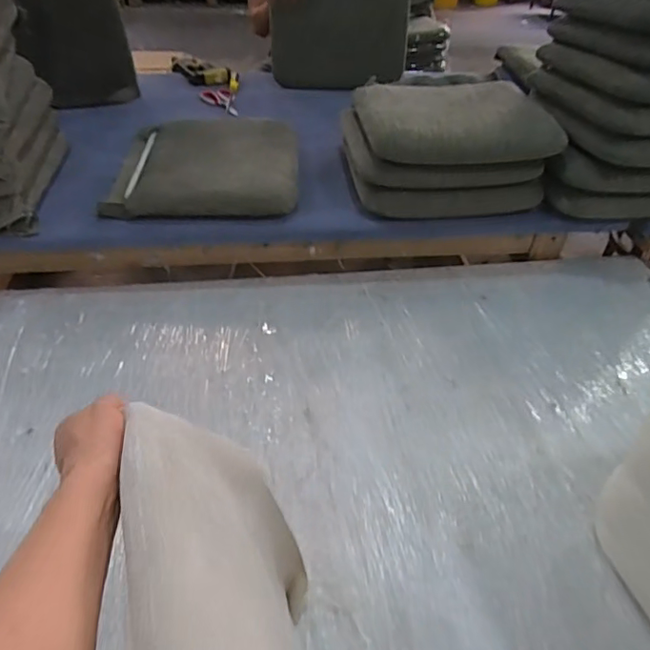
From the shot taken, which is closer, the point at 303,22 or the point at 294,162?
the point at 294,162

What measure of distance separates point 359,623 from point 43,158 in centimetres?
121.6

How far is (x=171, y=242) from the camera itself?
1.27 m

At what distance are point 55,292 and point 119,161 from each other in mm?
418

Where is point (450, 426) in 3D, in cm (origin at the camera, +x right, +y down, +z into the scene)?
(23.4, 18.9, 100.9)

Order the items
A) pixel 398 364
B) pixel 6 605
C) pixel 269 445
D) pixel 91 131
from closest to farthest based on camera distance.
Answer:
pixel 6 605 → pixel 269 445 → pixel 398 364 → pixel 91 131

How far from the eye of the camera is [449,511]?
0.89 meters

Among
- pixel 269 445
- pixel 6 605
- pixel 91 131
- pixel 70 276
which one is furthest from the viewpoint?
pixel 70 276

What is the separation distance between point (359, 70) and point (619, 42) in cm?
79.4

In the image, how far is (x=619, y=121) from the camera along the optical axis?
3.862ft

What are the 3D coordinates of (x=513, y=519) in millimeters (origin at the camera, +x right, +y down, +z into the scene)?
(307, 318, 882)

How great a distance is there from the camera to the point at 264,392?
1053 mm

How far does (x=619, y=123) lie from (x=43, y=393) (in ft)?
4.34

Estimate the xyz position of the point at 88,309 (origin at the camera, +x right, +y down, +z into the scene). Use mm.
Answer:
(-534, -35, 1218)

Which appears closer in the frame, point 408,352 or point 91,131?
point 408,352

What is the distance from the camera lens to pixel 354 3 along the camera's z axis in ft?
5.32

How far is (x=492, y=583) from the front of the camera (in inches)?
32.02

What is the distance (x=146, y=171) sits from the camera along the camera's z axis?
128.9cm

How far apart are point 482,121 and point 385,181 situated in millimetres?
245

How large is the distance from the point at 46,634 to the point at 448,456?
0.74 meters

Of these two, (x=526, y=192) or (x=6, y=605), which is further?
(x=526, y=192)

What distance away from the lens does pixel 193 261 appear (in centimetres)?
129.9

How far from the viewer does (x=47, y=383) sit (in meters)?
1.06
